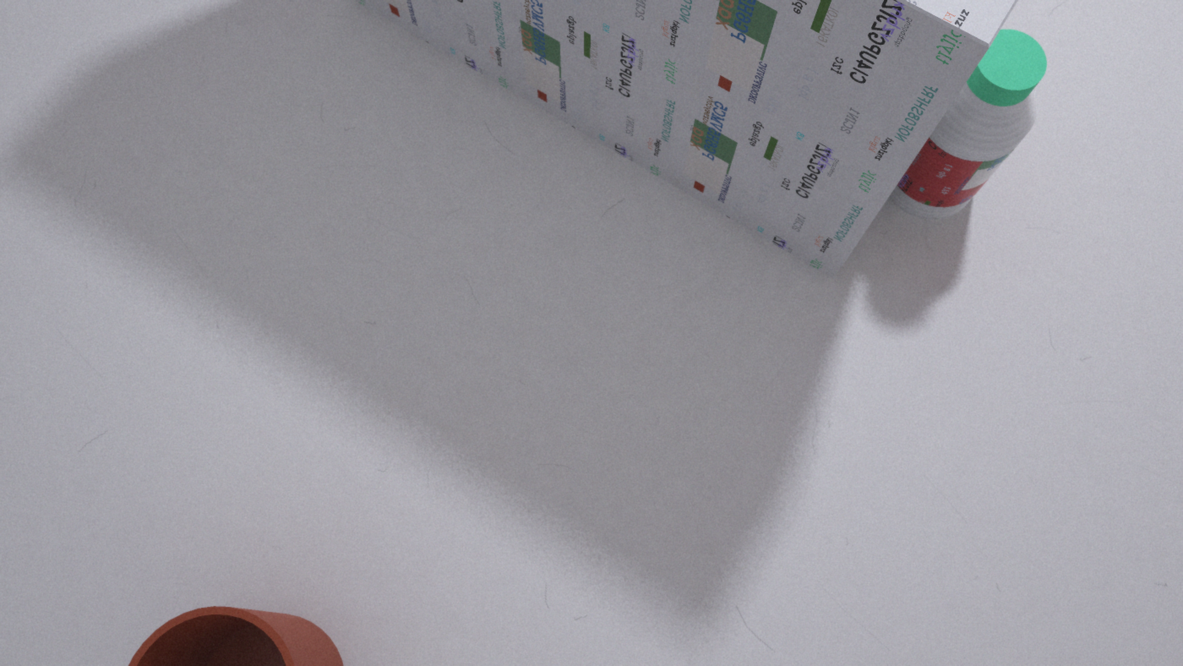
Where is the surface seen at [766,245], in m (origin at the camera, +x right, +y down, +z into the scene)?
(0.090, -0.045, 0.508)

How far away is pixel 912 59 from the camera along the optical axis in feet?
1.10

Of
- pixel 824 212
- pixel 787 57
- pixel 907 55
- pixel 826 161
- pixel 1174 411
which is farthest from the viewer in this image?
pixel 1174 411

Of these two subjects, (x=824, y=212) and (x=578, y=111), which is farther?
(x=578, y=111)

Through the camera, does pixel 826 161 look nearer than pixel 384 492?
Yes

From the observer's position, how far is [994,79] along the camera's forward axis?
0.42 metres

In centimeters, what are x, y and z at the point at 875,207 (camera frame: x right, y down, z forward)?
(12.2, -5.4, 42.4)

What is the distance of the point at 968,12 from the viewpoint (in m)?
0.31

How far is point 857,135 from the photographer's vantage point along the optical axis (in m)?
0.39

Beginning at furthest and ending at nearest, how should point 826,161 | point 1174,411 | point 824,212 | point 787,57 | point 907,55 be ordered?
point 1174,411 → point 824,212 → point 826,161 → point 787,57 → point 907,55

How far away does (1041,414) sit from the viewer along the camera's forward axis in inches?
18.98

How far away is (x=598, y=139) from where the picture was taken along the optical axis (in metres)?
0.52

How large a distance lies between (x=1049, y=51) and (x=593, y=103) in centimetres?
26.1

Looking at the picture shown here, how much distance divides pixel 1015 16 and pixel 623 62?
0.834 feet

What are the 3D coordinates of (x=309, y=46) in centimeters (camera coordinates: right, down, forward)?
(-15.5, -15.7, 54.2)

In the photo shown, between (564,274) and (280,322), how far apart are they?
144mm

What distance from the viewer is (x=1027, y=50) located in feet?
1.38

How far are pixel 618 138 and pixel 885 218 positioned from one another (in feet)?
0.48

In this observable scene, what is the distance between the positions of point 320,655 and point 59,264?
24.8cm

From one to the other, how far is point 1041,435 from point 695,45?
25.5 centimetres

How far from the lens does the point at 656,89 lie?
1.462ft

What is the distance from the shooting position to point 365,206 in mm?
513
